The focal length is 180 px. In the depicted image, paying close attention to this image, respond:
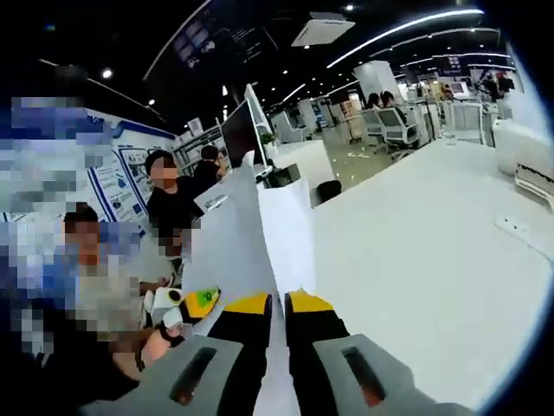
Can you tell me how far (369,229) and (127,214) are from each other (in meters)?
2.233

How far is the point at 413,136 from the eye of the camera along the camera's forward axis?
2.018m

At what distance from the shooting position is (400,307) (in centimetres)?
17.9

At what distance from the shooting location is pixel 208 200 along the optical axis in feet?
1.879

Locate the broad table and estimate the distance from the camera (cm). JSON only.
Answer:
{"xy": [415, 251], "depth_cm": 24.0}

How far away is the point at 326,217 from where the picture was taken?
46.7 cm

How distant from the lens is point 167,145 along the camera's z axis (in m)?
3.678

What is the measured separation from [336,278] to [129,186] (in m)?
2.519

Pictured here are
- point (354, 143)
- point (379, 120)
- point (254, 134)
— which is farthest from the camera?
point (354, 143)

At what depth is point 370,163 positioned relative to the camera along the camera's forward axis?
289.8cm

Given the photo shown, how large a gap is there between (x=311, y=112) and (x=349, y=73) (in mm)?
2326

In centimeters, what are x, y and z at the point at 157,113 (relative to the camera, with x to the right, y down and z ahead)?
(-267.9, -217.2, 301.1)

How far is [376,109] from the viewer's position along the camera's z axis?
240.1 cm

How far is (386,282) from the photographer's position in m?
0.225

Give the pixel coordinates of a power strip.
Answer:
(524,230)

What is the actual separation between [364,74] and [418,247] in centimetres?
681.2

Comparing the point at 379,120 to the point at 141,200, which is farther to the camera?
the point at 379,120

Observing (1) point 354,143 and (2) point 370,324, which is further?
(1) point 354,143

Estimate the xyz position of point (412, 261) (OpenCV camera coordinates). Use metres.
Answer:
(0.221, 0.083, 0.229)
